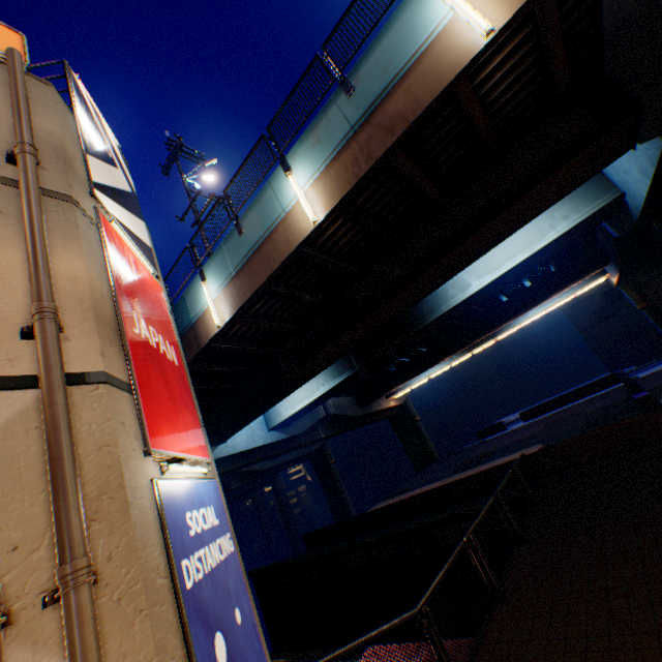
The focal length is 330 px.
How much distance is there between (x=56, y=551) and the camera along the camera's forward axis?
288 centimetres

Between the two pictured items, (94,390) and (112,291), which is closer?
(94,390)

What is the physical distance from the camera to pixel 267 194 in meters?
9.98

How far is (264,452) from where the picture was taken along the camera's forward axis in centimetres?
2322

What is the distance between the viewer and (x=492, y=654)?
17.4ft

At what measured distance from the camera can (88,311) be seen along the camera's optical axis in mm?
4230

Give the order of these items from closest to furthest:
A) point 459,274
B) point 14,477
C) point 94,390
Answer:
point 14,477, point 94,390, point 459,274

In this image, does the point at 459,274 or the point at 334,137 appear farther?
the point at 459,274

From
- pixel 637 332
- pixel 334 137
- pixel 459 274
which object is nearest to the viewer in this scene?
pixel 334 137

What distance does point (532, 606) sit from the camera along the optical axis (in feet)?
19.6

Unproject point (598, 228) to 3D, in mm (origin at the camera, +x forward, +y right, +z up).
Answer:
(17922, 14478, 5573)

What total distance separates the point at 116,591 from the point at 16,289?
11.1 feet

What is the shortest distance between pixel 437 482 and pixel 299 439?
10500 millimetres

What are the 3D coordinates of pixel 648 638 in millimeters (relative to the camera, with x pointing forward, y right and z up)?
(4336, 4153, -4031)

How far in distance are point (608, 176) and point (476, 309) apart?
12.4 meters

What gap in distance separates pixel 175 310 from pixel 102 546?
11.3 m

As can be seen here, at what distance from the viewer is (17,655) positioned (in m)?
2.46

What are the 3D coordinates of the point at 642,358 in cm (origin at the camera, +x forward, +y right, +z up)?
(3806, 3586, -315)

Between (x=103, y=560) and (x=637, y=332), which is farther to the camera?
(x=637, y=332)

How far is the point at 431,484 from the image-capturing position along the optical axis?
22.5m

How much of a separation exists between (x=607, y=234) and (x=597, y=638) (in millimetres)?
19096

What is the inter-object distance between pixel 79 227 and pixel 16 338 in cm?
207

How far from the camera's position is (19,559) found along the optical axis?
271 centimetres
